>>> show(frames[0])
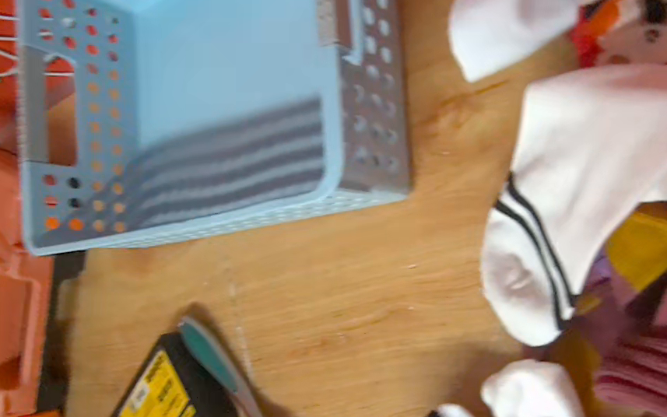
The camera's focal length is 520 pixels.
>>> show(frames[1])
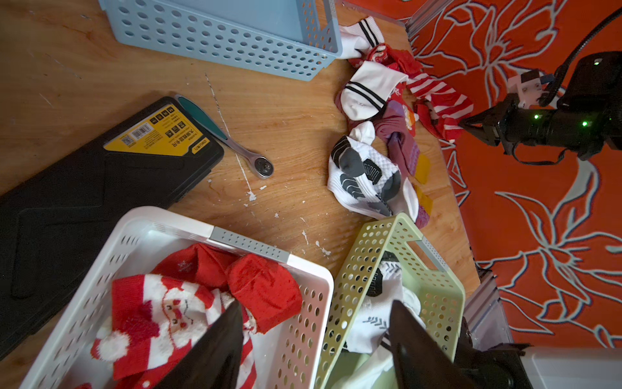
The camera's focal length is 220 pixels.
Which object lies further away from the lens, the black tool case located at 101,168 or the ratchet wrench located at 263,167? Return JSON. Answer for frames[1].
{"result": "ratchet wrench"}
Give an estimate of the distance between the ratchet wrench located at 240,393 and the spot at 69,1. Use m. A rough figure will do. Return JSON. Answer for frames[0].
{"result_m": 0.32}
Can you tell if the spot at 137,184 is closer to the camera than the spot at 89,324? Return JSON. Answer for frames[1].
{"result": false}
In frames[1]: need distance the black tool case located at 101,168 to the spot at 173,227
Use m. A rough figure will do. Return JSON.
{"result_m": 0.10}
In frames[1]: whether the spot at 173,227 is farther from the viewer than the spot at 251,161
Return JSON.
{"result": false}
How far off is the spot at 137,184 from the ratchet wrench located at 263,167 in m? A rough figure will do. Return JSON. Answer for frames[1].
{"result_m": 0.14}
